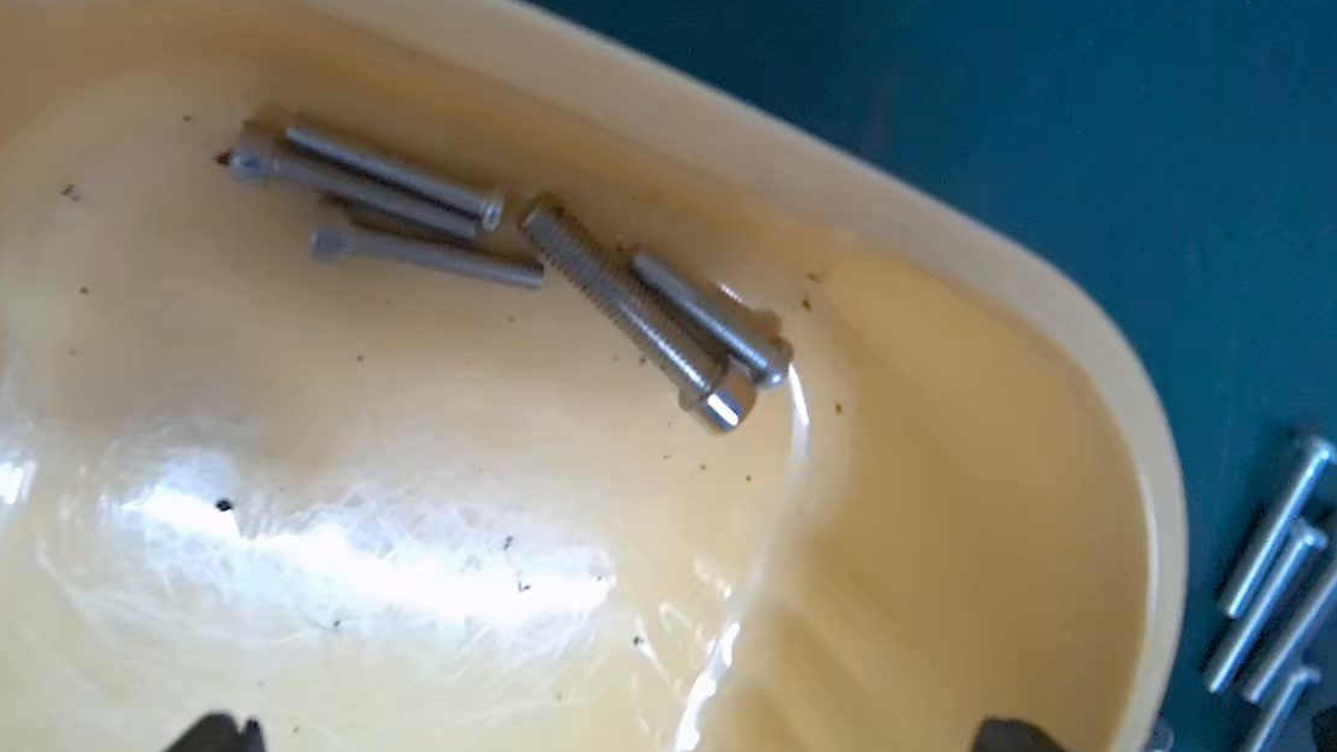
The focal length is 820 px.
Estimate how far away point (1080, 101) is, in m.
0.148
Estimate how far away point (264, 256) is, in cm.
12.2
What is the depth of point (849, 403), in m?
0.146
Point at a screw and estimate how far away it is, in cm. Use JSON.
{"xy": [714, 382], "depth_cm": 14.0}
